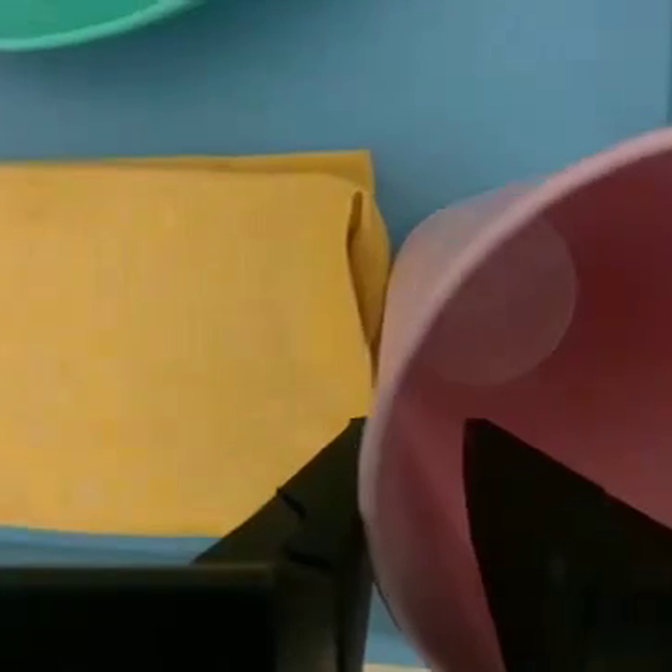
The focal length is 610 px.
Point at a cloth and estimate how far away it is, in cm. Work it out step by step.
Position in the image: (68, 336)
Endpoints: (73, 163), (73, 529)
Size in pixels = 529 − 163 = 366 px
Real size ≈ 11.7 cm
Distance from the camera = focal length × real size ÷ size in pixels = 610 × 11.7 ÷ 366 = 19.5 cm
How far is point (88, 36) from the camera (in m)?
0.14
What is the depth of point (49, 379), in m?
0.19
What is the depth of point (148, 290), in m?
0.18
